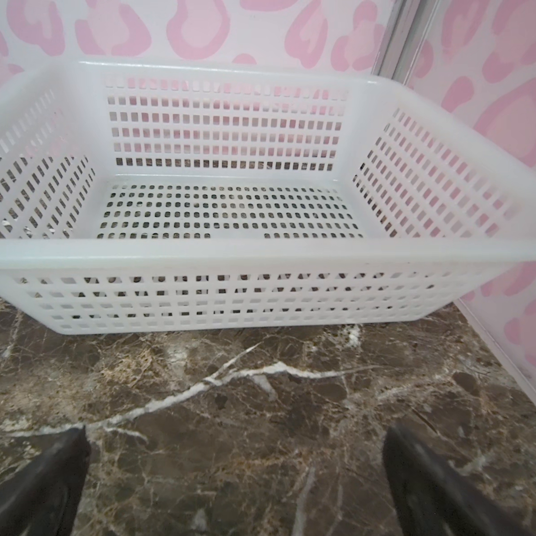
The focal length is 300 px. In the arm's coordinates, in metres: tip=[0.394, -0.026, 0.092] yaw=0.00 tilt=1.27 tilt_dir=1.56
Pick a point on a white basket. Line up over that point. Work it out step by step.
White basket: at (136, 196)
Where the gripper would land: (222, 505)
Offset right in the image ≈ -0.095 m
Offset up in the image ≈ 0.241 m
Image right, in the arm's axes = (cos(yaw), sin(yaw)) = (cos(0.00), sin(0.00)) = (1.000, 0.000)
Image up, in the arm's axes = (-sin(yaw), cos(yaw)) = (0.000, 1.000)
Move = offset right * image right + offset up * image up = -0.095 * (1.000, 0.000) + 0.241 * (0.000, 1.000) = (-0.095, 0.241) m
Target = tip + move = (0.394, -0.026) + (-0.095, 0.241) = (0.299, 0.215) m
Length of the move = sqrt((-0.095)^2 + 0.241^2) = 0.259 m
Lined up before moving (within 0.02 m)? 0.259 >= 0.02, so no
